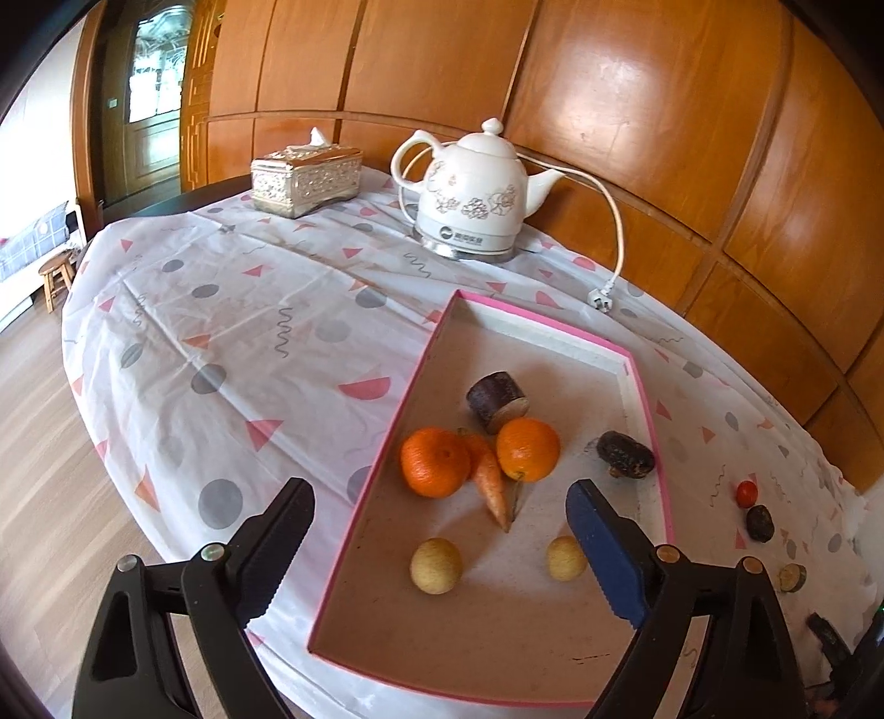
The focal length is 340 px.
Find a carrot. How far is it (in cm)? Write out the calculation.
Pixel: (486, 475)
Endpoints: (472, 433), (503, 530)
Apparent span = √((503 − 472)² + (530 − 433)²) = 102 px
True span ≈ 6.0 cm
Distance = focal length × true span ÷ apparent span = 340 × 6.0 ÷ 102 = 20.0 cm
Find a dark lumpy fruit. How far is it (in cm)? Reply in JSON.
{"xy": [630, 460], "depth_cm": 20.0}
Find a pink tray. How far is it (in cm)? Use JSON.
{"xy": [514, 637], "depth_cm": 13.7}
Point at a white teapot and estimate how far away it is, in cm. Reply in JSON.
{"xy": [477, 193], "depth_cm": 36.5}
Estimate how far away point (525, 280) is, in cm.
38.3
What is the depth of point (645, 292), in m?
0.443
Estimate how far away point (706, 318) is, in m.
0.414
